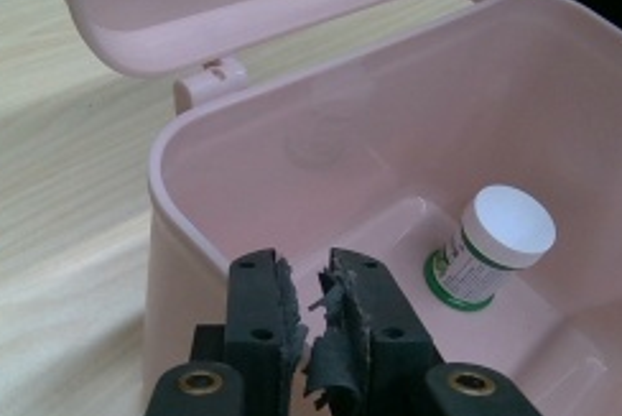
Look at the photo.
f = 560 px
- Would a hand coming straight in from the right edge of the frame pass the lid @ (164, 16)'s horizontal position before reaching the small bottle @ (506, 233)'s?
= no
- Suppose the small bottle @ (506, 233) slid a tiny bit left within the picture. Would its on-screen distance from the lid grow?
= no
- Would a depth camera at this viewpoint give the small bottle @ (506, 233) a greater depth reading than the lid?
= yes
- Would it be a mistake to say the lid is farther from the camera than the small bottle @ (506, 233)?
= yes
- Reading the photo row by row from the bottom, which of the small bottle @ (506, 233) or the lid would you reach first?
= the small bottle
